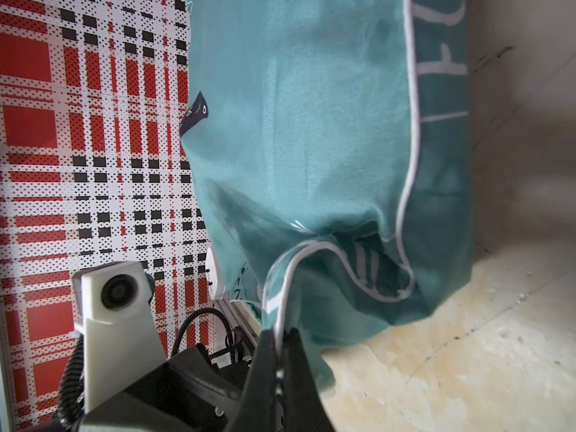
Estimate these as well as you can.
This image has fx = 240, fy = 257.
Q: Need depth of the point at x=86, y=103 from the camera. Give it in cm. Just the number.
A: 47.1
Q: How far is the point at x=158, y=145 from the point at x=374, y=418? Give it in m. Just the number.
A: 0.601
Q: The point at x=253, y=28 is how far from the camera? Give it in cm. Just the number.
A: 12.0
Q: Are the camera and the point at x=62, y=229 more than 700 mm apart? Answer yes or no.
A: no
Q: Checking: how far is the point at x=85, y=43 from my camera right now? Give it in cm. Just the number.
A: 46.1
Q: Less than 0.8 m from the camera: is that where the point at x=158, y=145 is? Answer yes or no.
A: yes
